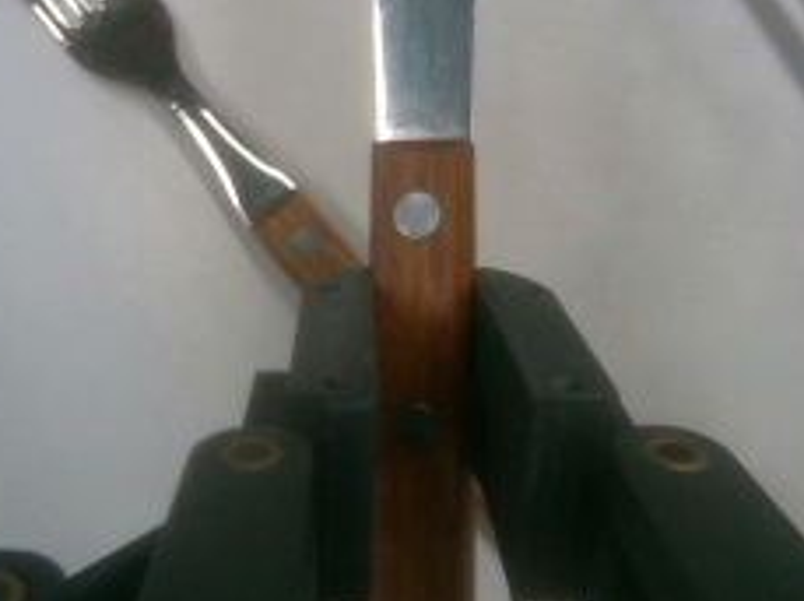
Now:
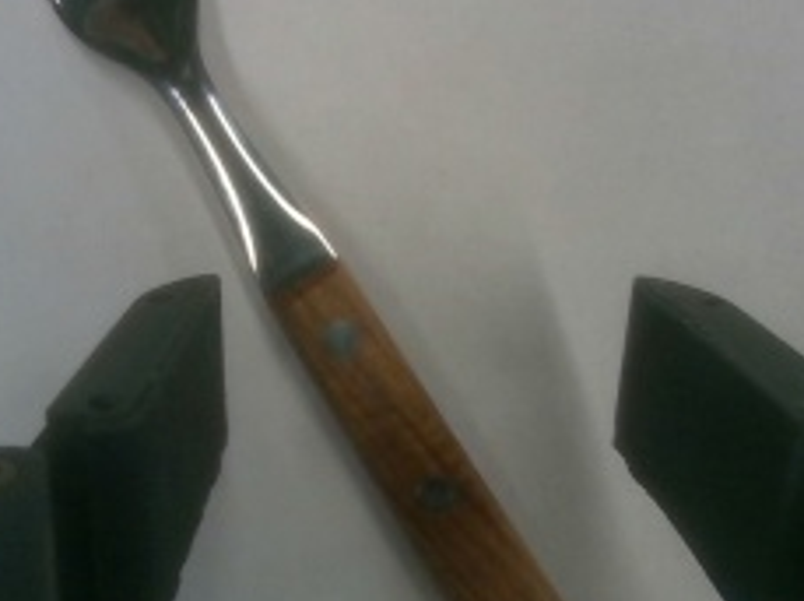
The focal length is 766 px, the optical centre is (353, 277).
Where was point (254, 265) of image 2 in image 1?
[236, 204]
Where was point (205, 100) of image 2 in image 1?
[186, 100]
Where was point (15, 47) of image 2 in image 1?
[43, 83]
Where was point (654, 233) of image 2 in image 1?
[526, 149]
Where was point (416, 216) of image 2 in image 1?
[351, 161]
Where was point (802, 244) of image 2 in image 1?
[634, 142]
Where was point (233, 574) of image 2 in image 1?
hidden
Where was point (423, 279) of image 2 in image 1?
[363, 205]
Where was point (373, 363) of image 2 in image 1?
[332, 256]
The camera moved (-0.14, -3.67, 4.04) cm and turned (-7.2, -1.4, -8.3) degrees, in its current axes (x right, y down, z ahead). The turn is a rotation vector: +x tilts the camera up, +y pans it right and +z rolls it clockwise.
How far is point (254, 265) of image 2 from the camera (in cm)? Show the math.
Match in image 1: (236, 204)
Lens distortion: small
With the camera's turn undone = (236, 204) rotated by (7.2, 1.4, 8.3) degrees = (272, 91)
Parallax in y = 91 - 265 = -174 px
Pixels from centre = 91 - 277 = -186 px
Depth = (focal length · move down - pixels from centre · move ahead) / parallax = (766 · (-3.67) - (-186) · 4.04) / (-174) = (-2811.22 - (-751.44)) / (-174) = -2059.78 / (-174) = 11.8 cm
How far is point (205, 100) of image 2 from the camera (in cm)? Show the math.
Match in image 1: (186, 100)
Lens distortion: small
With the camera's turn undone = (186, 100) rotated by (7.2, 1.4, 8.3) degrees = (235, -26)
Parallax in y = -26 - 100 = -126 px
Pixels from centre = -26 - 277 = -303 px
Depth = (focal length · move down - pixels from centre · move ahead) / parallax = (766 · (-3.67) - (-303) · 4.04) / (-126) = (-2811.22 - (-1224.12)) / (-126) = -1587.1 / (-126) = 12.6 cm
